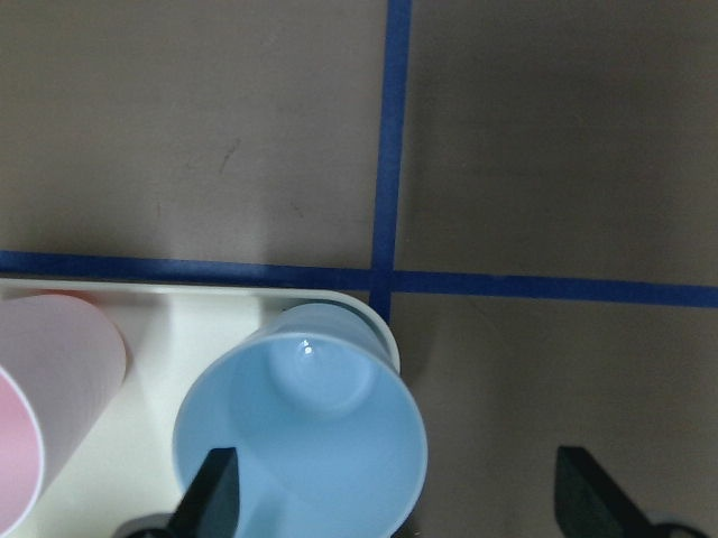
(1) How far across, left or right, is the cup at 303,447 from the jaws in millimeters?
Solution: 37 mm to the left
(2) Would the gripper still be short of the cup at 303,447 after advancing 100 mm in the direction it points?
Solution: nope
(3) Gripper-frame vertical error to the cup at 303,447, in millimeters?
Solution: 23 mm down
